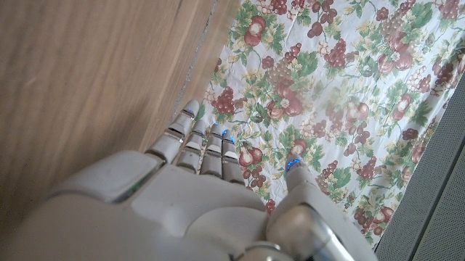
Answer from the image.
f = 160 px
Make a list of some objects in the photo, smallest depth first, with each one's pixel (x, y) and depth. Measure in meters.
- brown wooden panel: [83, 82]; 0.101 m
- floral tablecloth: [359, 90]; 0.587 m

